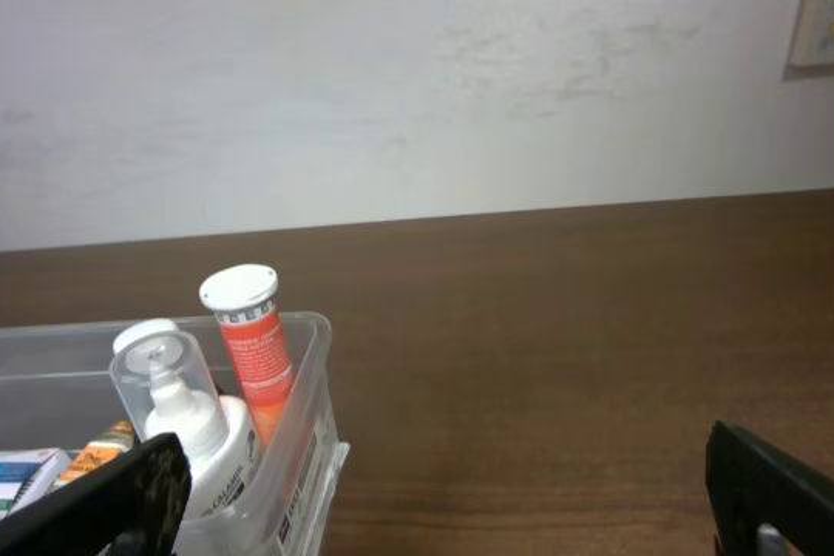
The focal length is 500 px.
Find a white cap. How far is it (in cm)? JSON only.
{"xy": [237, 288], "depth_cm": 22.6}
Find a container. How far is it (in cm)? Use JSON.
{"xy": [27, 394], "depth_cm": 31.4}
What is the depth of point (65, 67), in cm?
56.6
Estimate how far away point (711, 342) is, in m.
0.371
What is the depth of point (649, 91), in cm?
54.0
